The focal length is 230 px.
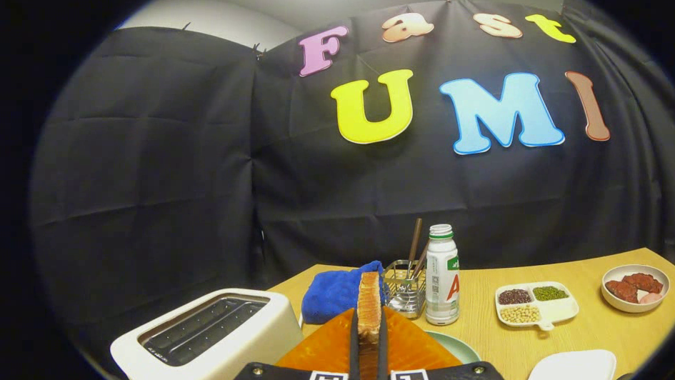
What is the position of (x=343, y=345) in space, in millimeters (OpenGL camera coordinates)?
(0, -80, -84)

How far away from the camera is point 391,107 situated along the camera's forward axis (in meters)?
0.743

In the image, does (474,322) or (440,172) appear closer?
(474,322)

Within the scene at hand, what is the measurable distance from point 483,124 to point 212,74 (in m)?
1.169

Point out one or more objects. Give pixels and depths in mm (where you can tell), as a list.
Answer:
- blue cloth (333, 294): 418 mm
- wooden table (594, 330)
- white toaster (208, 344)
- white bottle (442, 276): 318 mm
- pale green plate (461, 348): 204 mm

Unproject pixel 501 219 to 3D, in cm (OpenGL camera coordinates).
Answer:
(46.5, -8.5, -54.6)

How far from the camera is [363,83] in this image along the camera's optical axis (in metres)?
0.805

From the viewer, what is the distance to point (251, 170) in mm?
1070

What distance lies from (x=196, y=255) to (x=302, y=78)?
37.84 inches

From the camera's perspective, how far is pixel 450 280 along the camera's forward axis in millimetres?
315

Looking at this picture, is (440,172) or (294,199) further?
(294,199)

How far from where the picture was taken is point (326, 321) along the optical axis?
375 millimetres

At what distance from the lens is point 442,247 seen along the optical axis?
0.327 metres

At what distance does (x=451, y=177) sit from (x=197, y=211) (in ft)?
3.032

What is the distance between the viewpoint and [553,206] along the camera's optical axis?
45.8 cm

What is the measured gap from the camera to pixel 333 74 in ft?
2.876

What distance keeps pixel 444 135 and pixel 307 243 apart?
26.68 inches
